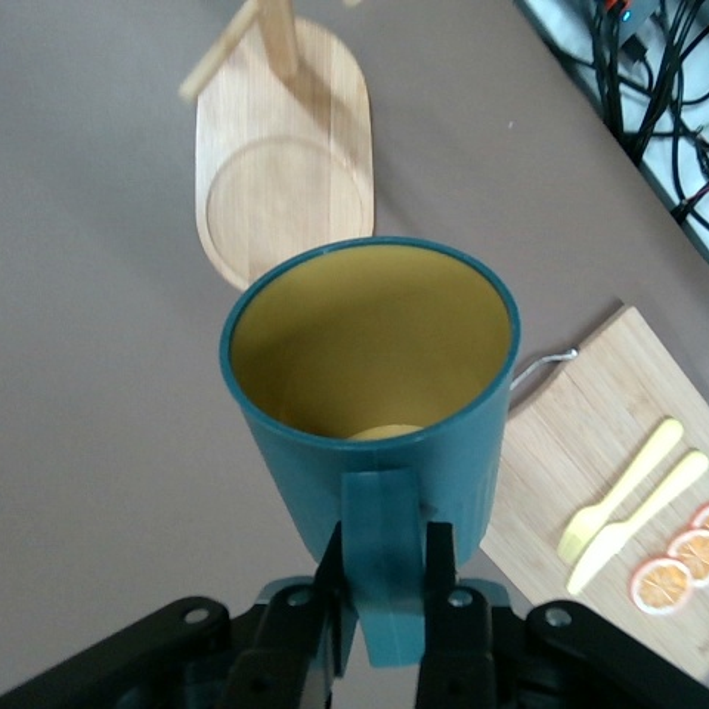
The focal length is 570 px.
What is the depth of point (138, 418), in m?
0.45
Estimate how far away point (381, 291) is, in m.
0.19
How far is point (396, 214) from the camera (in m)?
0.47
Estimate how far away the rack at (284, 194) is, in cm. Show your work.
Actual size: about 13.4 cm
Opposite edges: (195, 151), (369, 129)
Size in pixels = sqrt((369 - 195)^2 + (151 - 129)^2) = 175 px
Depth = focal length * actual size / size in pixels = 570 * 13.4 / 175 = 43.6 cm
